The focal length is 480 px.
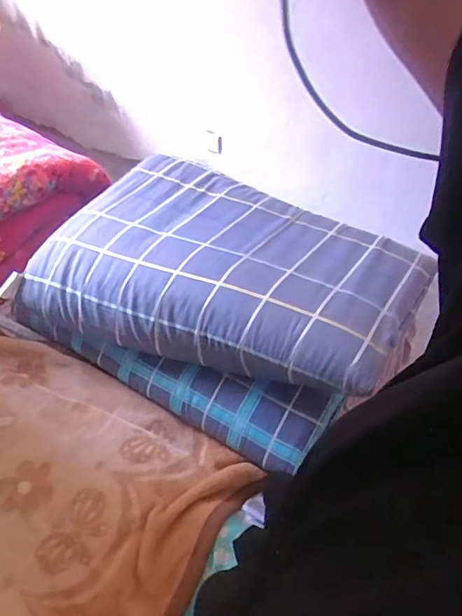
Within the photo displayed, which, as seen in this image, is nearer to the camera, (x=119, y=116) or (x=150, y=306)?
(x=150, y=306)

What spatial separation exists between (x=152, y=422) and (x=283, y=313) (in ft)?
1.36

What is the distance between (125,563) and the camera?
0.86 meters

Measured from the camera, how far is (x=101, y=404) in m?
1.11

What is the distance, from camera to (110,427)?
1.06 m

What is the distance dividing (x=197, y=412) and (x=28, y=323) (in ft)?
1.81

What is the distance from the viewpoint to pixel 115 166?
108.15 inches

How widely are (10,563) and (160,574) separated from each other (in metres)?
0.27

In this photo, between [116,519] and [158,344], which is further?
[158,344]

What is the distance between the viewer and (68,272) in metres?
1.11

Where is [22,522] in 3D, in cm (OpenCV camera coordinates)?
(-39.5, 40.5, 90.4)

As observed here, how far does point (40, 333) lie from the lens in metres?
1.26

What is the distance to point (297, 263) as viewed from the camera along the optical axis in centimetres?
102.5

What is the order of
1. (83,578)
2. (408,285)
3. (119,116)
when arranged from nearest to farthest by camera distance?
(83,578) → (408,285) → (119,116)

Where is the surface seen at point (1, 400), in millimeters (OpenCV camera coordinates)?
(-521, 211, 1088)

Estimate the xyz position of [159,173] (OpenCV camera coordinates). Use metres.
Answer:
(-0.200, -0.380, 1.349)

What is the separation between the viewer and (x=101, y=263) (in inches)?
43.07

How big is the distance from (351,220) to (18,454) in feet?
5.34

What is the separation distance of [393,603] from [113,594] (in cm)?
62.8

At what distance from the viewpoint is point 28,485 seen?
95.0 centimetres

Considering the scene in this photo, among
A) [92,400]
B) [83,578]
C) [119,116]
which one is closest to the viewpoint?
[83,578]

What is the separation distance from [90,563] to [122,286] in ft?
1.77

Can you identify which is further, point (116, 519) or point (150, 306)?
point (150, 306)
